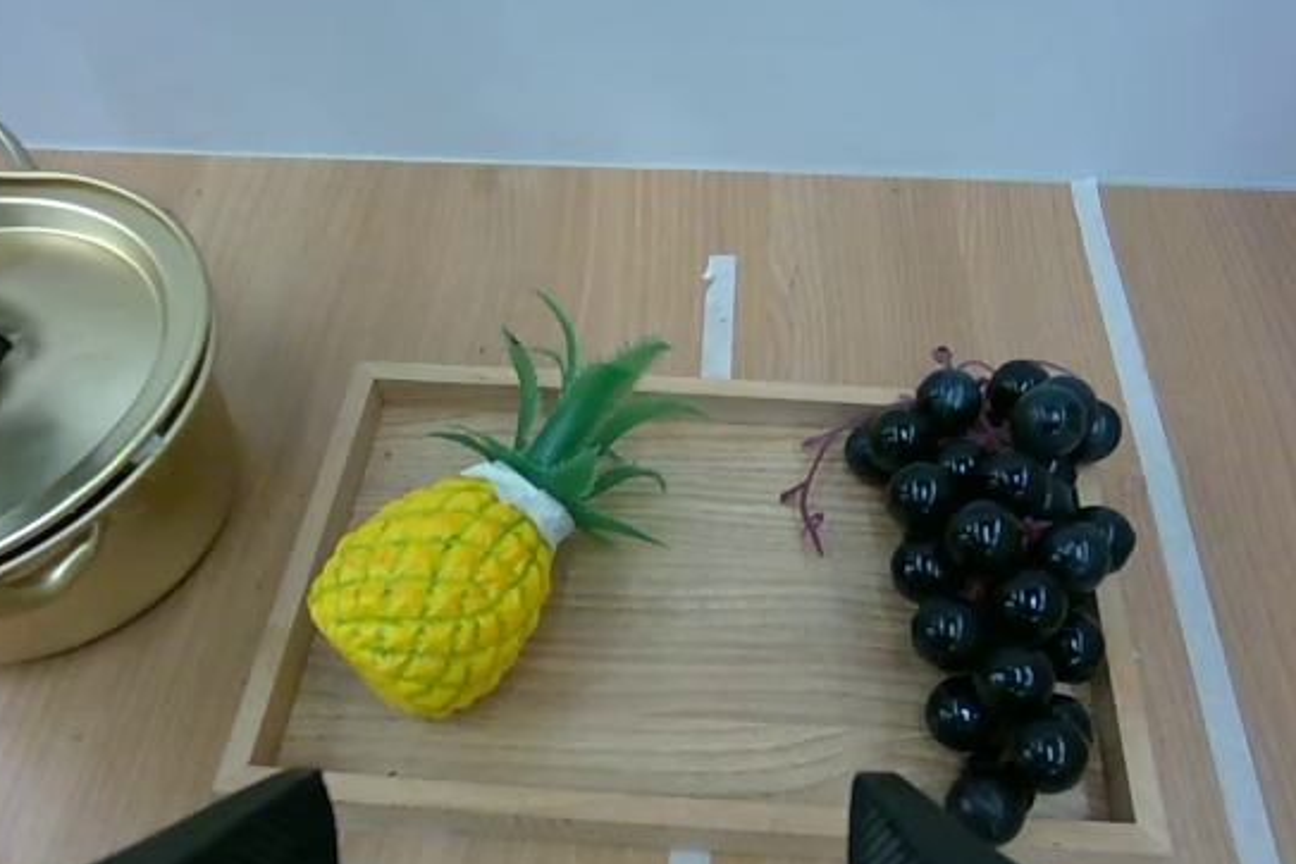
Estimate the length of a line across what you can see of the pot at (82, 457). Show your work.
Physical size ≈ 15.5 cm
Edge pixels: (82, 177), (82, 640)
Size in the image = 640 - 177 = 463 px
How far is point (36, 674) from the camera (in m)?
0.298
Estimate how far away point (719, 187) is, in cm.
42.1
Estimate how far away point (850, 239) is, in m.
0.403
